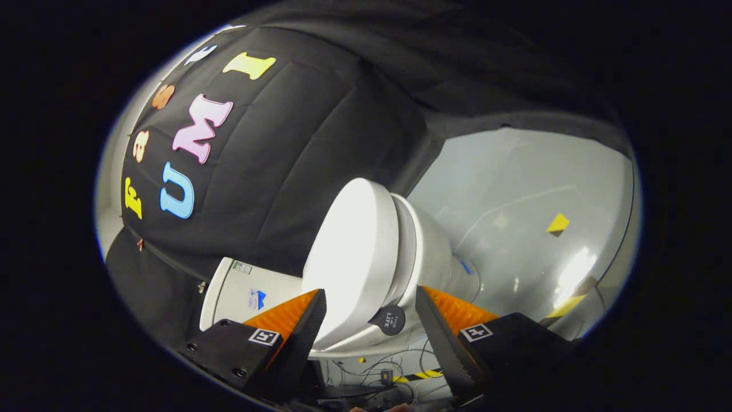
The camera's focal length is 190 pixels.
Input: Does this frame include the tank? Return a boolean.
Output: True
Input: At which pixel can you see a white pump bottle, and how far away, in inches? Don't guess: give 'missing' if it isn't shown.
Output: missing
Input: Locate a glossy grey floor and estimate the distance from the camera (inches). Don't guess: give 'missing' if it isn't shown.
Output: (514, 189), 17.6 inches
